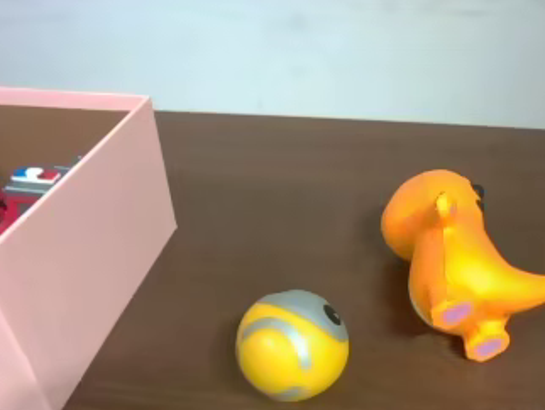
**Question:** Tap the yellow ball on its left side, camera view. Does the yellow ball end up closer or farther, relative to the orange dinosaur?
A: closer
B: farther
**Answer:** A: closer

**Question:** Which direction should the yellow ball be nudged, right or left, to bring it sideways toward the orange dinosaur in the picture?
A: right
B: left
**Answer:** A: right

